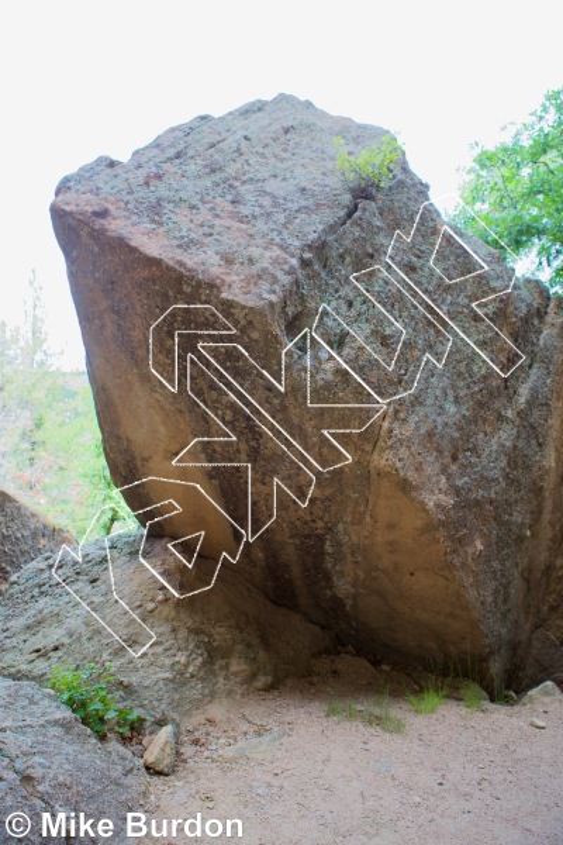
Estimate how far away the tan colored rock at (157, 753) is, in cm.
289.5
